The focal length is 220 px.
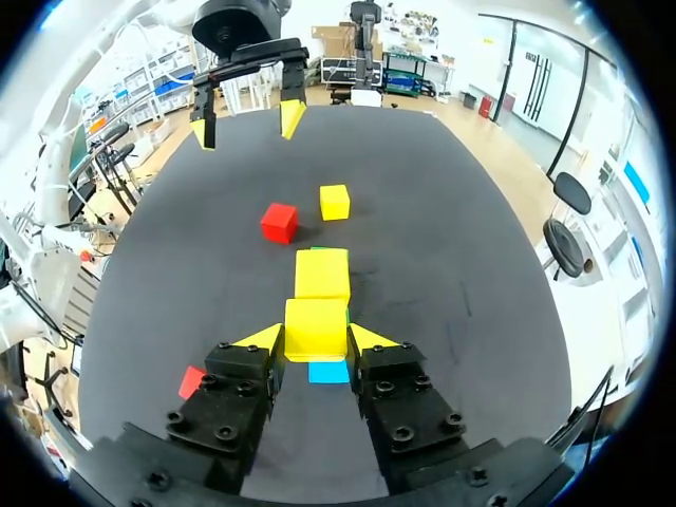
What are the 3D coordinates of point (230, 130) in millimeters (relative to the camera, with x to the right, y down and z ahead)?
(-216, -268, 437)

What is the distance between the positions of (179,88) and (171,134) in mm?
1362

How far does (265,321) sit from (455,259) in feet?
0.714

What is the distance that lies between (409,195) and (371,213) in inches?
2.78

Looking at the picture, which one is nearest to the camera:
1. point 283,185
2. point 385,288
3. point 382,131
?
point 385,288

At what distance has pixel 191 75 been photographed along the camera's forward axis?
96.94 inches

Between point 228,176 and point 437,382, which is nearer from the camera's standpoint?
point 437,382

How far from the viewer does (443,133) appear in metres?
0.428

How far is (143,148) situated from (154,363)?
3005 millimetres

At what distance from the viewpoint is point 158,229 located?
0.863 ft

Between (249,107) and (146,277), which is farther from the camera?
(249,107)

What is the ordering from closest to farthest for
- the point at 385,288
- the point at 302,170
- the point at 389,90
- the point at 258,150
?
the point at 385,288, the point at 302,170, the point at 258,150, the point at 389,90

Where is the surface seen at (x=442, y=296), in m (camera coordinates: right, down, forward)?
(0.121, 0.052, 0.203)

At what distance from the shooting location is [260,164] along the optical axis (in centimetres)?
34.1

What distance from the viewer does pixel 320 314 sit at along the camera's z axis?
0.102 metres

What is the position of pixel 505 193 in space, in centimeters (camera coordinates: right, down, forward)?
(167.2, -47.8, 151.3)

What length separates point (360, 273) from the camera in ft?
0.730

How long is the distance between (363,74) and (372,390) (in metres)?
2.550

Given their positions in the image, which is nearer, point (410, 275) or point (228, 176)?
point (410, 275)

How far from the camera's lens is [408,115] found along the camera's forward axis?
47.9 cm

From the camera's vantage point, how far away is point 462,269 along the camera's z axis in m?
0.220

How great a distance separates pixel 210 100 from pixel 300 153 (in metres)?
0.188

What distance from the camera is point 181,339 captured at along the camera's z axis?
177 millimetres
